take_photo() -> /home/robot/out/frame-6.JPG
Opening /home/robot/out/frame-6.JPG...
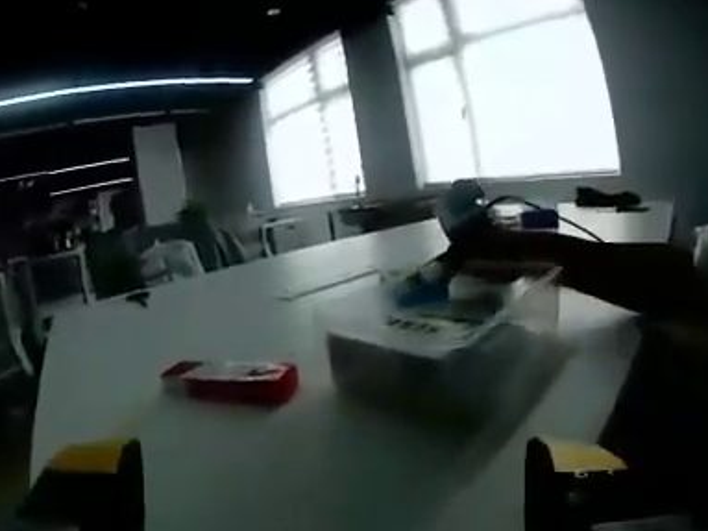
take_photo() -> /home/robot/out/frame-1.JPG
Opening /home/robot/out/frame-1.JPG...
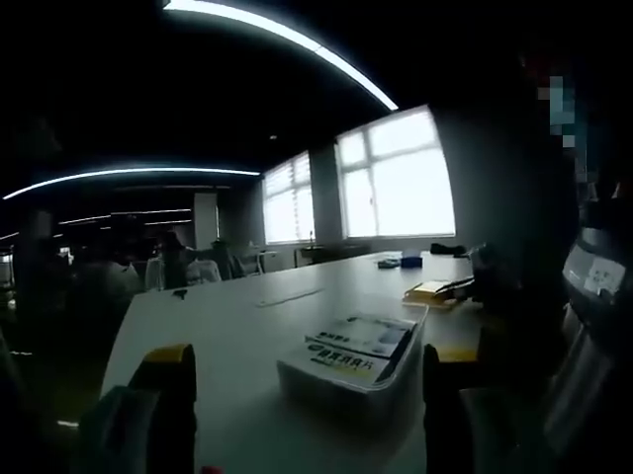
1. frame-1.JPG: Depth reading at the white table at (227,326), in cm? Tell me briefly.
The depth is 47.5 centimetres.
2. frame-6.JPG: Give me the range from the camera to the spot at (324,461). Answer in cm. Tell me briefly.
The camera is 24.7 centimetres from the spot at (324,461).
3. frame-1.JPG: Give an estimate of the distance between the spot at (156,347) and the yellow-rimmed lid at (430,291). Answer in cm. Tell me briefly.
My estimate is 70.5 centimetres.
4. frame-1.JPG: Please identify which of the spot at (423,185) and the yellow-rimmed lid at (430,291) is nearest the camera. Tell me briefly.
The yellow-rimmed lid at (430,291), it seems.
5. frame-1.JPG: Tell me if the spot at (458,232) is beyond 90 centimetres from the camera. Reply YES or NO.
YES
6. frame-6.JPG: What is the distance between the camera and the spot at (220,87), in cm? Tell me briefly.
I'd estimate 519.3 centimetres.
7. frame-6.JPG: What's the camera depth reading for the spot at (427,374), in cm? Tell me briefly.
The camera is 26.7 centimetres from the spot at (427,374).
